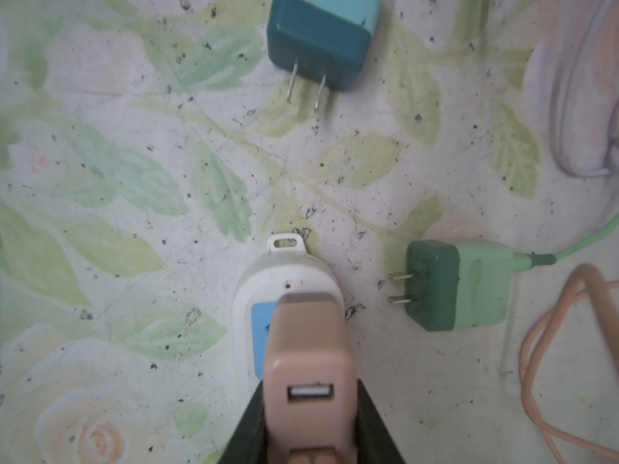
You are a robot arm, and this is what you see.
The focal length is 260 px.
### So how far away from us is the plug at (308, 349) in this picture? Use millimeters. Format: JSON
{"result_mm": 68}

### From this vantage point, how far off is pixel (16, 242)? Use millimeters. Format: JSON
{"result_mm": 122}

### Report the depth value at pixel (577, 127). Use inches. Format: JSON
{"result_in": 6.0}

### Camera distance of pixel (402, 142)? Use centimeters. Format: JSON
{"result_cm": 14.0}

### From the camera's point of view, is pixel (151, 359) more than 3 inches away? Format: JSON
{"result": true}

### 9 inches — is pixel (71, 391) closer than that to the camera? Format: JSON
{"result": true}

